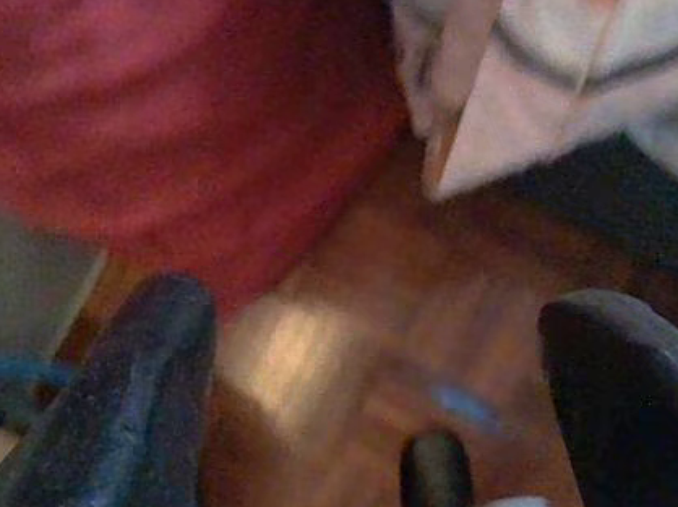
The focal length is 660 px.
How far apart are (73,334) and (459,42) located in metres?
0.498

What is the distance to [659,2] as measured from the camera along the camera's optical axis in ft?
0.838

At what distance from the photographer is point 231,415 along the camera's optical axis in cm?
65.3

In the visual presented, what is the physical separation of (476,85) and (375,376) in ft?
1.269

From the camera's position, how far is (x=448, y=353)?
65.0cm

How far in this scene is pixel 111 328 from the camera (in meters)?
0.079

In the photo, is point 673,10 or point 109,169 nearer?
point 673,10

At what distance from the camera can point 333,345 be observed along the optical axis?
65.9 centimetres

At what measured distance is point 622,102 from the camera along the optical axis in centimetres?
29.2

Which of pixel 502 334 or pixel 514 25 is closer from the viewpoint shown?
pixel 514 25

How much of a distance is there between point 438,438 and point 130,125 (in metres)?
0.443

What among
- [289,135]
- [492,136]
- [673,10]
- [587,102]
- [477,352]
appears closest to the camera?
[673,10]

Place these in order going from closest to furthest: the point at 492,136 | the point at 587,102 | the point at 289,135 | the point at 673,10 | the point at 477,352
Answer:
the point at 673,10 < the point at 587,102 < the point at 492,136 < the point at 289,135 < the point at 477,352

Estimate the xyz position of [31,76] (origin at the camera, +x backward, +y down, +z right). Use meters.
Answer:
(-0.254, -0.069, -0.120)

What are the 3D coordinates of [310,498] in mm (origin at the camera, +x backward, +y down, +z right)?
(-635, 242, -29)

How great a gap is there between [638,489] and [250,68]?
0.346m

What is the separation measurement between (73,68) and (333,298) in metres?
0.432

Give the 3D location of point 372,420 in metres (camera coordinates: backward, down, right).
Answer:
(-0.645, 0.167, 0.032)

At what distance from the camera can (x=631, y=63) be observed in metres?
0.275

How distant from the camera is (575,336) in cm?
9.1

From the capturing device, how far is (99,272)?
667 millimetres

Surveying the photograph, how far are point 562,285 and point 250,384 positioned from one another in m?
0.328

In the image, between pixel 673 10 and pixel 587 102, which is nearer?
pixel 673 10
